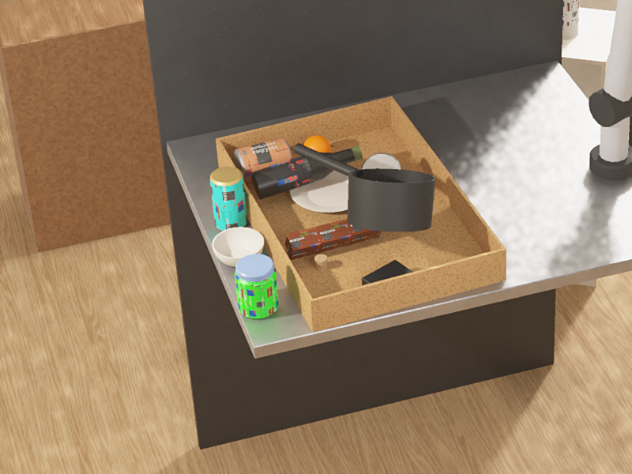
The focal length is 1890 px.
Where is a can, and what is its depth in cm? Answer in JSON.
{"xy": [228, 198], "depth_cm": 378.8}
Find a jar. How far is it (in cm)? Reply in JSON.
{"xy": [256, 286], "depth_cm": 355.8}
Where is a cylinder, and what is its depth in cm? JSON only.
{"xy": [321, 262], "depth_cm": 370.1}
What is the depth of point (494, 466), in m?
4.560
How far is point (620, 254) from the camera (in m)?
3.710
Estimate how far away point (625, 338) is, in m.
4.916
